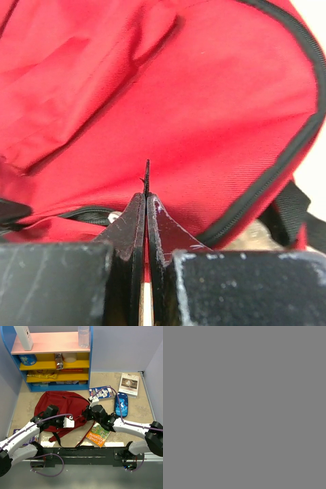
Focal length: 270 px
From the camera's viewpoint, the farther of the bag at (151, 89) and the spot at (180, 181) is the bag at (151, 89).
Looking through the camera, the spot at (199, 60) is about 248 millimeters away.
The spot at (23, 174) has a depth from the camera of 283 millimeters.
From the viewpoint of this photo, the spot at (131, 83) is 267 millimeters away.
